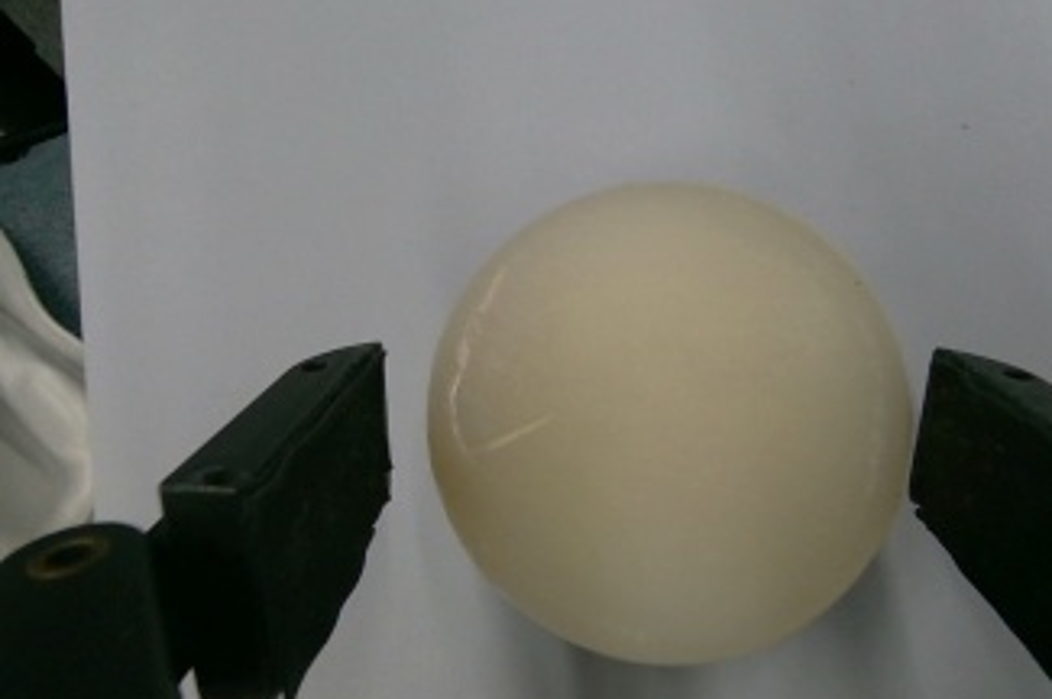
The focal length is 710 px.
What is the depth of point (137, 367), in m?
0.133
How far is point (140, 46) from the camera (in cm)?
14.6
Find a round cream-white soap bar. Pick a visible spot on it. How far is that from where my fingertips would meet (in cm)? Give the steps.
Where the fingertips would meet: at (636, 383), depth ~ 11.2 cm
Round cream-white soap bar: at (671, 402), depth ~ 8.6 cm
Ahead = object depth - fingertip depth = 8.6 - 11.2 = -2.6 cm
Right of the fingertips ~ 0.2 cm
Down from the fingertips ~ 0.0 cm
Total distance = sqrt(ahead**2 + right**2 + down**2) = sqrt((-2.6)**2 + 0.2**2 + 0.0**2) = 2.6 cm
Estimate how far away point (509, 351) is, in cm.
9.2
